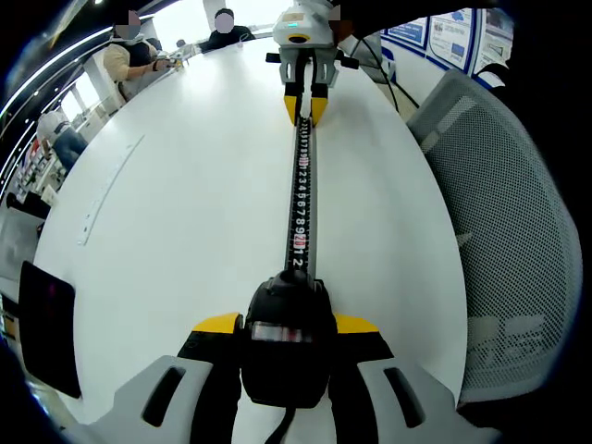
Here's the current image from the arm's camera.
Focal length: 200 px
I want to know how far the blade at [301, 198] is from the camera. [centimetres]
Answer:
Estimated at 21.7 centimetres.
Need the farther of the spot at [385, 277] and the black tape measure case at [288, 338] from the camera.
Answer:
The spot at [385, 277].
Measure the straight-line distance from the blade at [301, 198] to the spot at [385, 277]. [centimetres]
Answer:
That's roughly 12.4 centimetres.
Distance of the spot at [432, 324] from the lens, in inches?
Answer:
Somewhere near 5.7 inches.
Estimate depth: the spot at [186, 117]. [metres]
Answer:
It's about 0.359 metres away.
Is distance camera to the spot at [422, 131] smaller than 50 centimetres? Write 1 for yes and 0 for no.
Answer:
1
